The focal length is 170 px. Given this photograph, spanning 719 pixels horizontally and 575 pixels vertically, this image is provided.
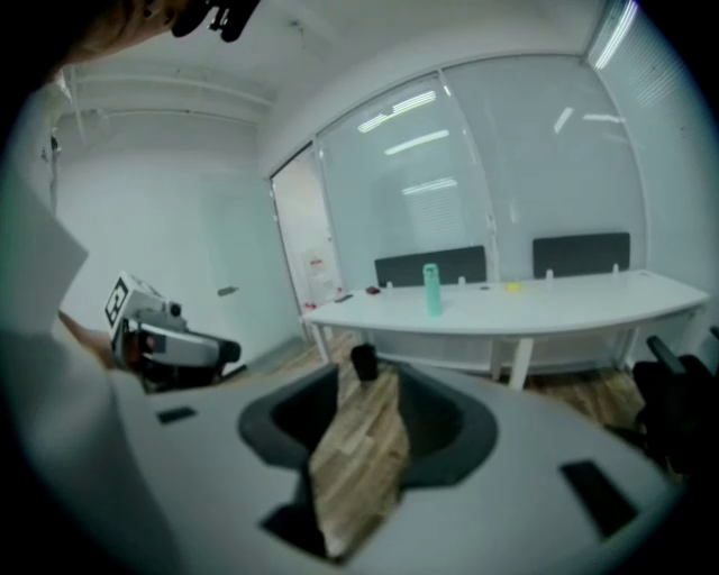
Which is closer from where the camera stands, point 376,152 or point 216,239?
point 376,152

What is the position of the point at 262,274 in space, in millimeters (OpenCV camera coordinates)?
(-1218, -111, 1866)

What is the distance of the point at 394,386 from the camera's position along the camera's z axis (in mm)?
1257

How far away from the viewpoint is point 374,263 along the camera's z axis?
1347 mm

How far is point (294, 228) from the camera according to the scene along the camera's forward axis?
2.514 meters

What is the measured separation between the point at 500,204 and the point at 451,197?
0.315m

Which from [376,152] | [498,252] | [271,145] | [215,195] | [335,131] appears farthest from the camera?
[271,145]

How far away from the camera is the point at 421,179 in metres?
1.022

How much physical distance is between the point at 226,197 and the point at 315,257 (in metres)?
1.531

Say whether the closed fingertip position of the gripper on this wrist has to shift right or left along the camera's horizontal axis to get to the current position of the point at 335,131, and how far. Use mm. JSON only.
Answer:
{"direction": "left", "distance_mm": 252}

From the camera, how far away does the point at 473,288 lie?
0.933 m

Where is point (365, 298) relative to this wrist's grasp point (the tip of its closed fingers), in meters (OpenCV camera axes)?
(0.026, 0.052, 1.117)

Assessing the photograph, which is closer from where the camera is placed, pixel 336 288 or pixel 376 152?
pixel 376 152

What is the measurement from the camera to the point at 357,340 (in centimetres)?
172.3

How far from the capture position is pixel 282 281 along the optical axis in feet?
6.767

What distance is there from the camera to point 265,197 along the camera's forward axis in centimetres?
190.2

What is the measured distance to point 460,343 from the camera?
46.68 inches

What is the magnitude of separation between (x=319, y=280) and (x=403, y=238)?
1.725 meters

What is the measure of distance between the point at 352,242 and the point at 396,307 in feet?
2.553

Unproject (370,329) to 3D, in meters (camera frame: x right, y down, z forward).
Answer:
(0.035, 0.225, 0.810)

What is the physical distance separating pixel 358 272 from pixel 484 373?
1363 millimetres

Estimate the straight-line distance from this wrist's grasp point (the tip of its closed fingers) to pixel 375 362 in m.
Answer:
1.437

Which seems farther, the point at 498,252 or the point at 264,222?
the point at 264,222

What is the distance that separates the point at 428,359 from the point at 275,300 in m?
1.842

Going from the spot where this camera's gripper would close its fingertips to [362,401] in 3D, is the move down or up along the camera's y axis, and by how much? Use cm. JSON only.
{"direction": "down", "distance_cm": 87.3}

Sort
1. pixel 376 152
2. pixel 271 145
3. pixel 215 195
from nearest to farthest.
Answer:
pixel 376 152, pixel 215 195, pixel 271 145

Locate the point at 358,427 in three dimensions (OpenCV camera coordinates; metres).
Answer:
(-0.028, 0.976, 0.944)
